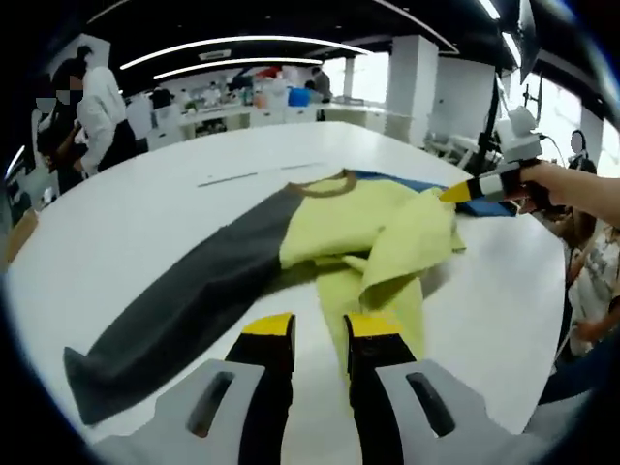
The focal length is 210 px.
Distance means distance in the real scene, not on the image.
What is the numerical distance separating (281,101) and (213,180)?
7.207 feet

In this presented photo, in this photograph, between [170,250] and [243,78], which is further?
[243,78]

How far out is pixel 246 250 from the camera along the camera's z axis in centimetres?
21.6

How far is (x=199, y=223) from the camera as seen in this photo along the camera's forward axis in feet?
0.85

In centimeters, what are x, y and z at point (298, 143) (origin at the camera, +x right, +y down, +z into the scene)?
(-6.0, -26.5, 60.4)

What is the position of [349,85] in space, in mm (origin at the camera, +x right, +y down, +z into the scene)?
(888, -4058, 4775)

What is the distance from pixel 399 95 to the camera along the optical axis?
129.56 inches

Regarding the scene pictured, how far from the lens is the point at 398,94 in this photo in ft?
10.86

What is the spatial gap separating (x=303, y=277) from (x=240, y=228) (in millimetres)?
113

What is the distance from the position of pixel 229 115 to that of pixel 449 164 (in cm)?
220.9

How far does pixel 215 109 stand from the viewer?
343.1cm

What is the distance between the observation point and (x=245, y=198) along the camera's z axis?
0.32 metres

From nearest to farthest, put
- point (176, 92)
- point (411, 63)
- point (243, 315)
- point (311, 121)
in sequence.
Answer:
1. point (243, 315)
2. point (311, 121)
3. point (411, 63)
4. point (176, 92)

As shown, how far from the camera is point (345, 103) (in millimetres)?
3749

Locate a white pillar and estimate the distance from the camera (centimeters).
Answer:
[411, 90], 301.4 centimeters

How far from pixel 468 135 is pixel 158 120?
5.06m

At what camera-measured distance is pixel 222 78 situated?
4.12m

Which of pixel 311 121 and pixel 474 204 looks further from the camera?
pixel 311 121
